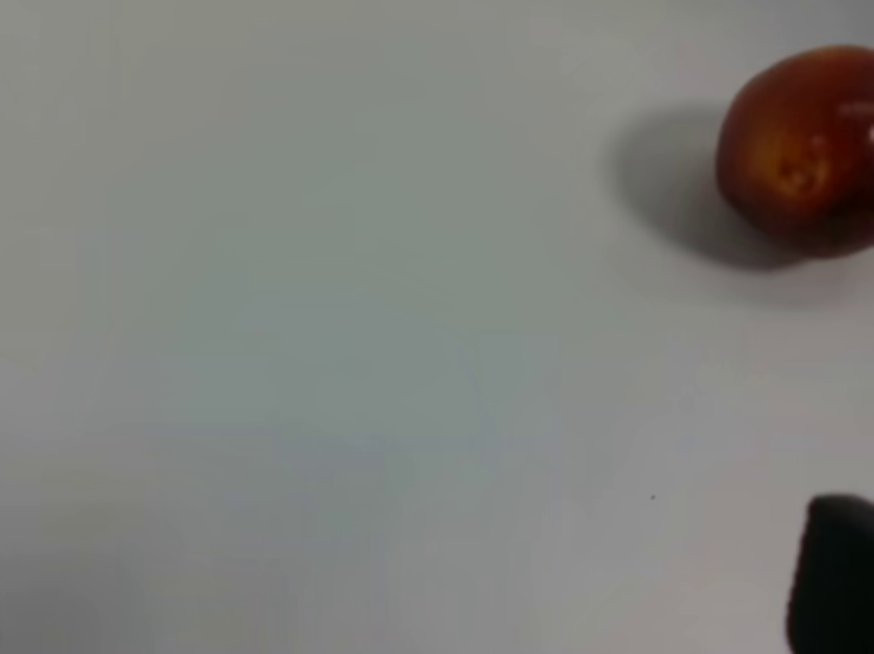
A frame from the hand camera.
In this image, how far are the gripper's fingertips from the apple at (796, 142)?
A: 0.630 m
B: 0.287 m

B

